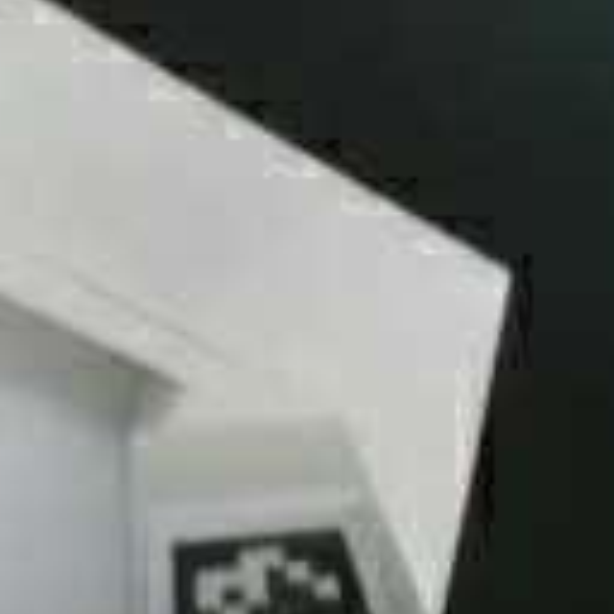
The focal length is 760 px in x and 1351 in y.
Please tell me the depth of the point at column 256, row 11 as seen from the camera. [centimetres] Tell me briefly.
Answer: That's 14.0 centimeters.
Judging from the image, how far is the point at column 395, row 304 from the point at column 386, row 342 in centimetres? Tell me briefly.
Answer: That's roughly 0.4 centimeters.
Which is further off, the point at column 554, row 266 or the point at column 395, row 304? Tell me briefly.
Answer: The point at column 554, row 266, I'd say.
How far back from the lens is the point at column 31, row 525 in centimetres? Tell me briefly.
Answer: Approximately 13.9 centimeters.
From the camera's viewpoint, is the point at column 386, row 342 closer in than the point at column 554, row 611? Answer yes or no.
Answer: yes
Measure the point at column 256, row 11 to the point at column 554, row 266, straight line. [centimetres] Tell me briefly.
Answer: Close to 6.8 centimeters.
Give me the range from the camera to the point at column 275, row 7. [centimetres] Tell me briefly.
Answer: The depth is 14.1 centimeters.
